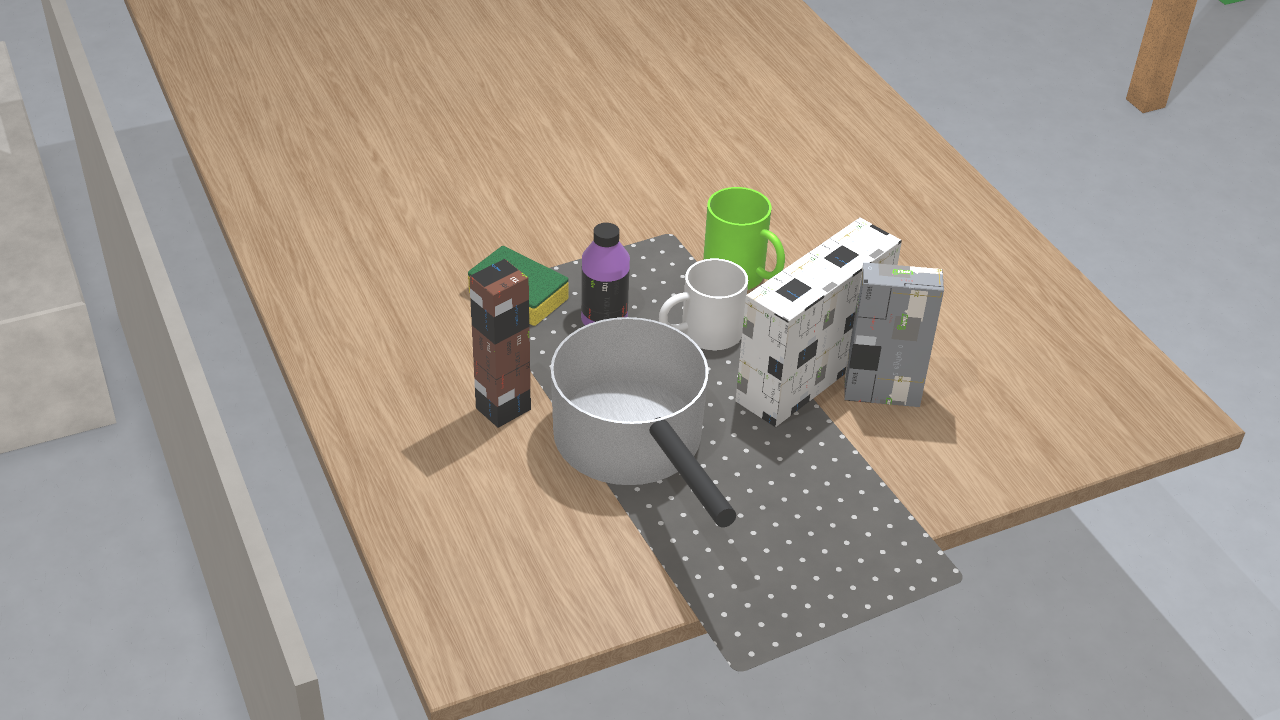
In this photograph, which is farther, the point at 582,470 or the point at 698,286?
the point at 698,286

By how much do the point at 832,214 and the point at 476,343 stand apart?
59.1 centimetres

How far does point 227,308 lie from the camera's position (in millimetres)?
2899

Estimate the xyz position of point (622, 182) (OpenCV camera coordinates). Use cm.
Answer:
(-2.3, -23.7, 213.9)

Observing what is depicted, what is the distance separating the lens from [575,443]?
5.622 ft

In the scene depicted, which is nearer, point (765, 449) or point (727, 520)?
point (727, 520)

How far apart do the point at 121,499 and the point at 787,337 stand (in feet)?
4.307

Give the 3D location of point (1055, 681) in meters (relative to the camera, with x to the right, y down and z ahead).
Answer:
(0.607, 0.470, 2.341)

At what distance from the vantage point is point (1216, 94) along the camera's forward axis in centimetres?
354.5

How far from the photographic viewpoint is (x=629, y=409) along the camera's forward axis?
180.8 cm

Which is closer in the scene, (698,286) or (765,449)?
(765,449)

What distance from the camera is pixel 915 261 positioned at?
2.033 metres

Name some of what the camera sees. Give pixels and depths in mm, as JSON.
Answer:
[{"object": "bottle", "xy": [604, 276], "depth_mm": 1853}]

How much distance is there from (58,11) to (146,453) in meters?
0.762

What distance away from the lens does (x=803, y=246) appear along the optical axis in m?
2.048

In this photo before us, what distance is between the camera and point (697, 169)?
85.29 inches

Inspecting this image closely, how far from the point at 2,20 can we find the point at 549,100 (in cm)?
190.6

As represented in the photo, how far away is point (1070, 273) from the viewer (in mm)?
2025
